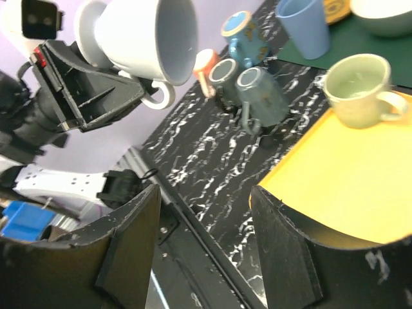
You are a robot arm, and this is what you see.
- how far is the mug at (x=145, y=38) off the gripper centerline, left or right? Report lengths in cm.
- left by 4.9 cm
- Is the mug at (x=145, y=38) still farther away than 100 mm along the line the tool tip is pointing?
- yes
